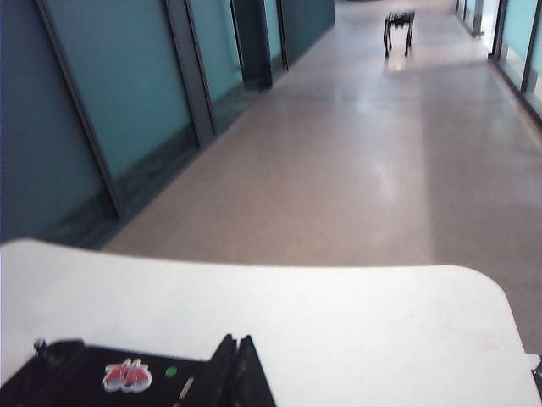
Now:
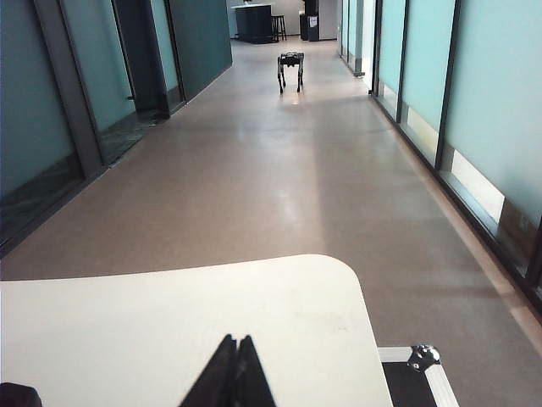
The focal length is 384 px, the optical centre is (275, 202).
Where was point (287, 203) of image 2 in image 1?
[391, 179]
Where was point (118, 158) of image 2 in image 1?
[226, 127]
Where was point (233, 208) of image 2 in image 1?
[335, 182]
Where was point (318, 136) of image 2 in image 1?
[426, 106]
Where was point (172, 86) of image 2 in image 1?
[275, 54]
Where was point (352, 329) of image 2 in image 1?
[504, 350]
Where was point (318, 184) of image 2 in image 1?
[425, 161]
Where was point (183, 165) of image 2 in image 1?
[285, 136]
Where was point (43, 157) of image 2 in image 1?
[166, 128]
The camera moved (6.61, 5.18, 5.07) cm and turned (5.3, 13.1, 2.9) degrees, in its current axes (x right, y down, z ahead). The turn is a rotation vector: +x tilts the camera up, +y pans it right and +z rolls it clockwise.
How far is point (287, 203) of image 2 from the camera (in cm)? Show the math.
Same point in image 1: (391, 179)
Lens distortion: small
Corrected for the turn = (391, 179) rotated by (-5.3, -13.1, -2.9) degrees = (299, 211)
Shift in x = 299 - 287 = 12 px
Pixels from centre = 299 - 275 = 24 px
Depth = (focal length * move right - pixels from centre * move ahead) / shift = (384 * 6.61 - 24 * 5.07) / 12 = (2538.24 - 121.68) / 12 = 2416.56 / 12 = 201.4 cm
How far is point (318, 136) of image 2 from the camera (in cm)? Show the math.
Same point in image 1: (426, 106)
Lens distortion: small
Corrected for the turn = (426, 106) rotated by (-5.3, -13.1, -2.9) degrees = (326, 143)
Shift in x = 326 - 318 = 8 px, too small to triangulate
Depth by eye: about 292.5 cm
